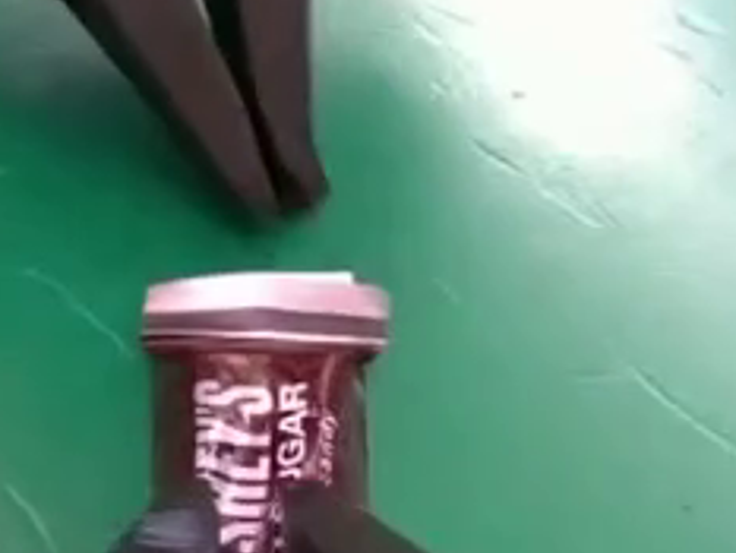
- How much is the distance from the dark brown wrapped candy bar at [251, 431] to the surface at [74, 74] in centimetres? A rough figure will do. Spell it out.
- Seven centimetres.
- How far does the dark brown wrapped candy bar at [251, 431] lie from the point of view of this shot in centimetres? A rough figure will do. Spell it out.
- Ten centimetres.
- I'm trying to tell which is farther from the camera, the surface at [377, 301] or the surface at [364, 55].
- The surface at [364, 55].
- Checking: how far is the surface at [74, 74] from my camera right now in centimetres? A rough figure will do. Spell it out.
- Fourteen centimetres.
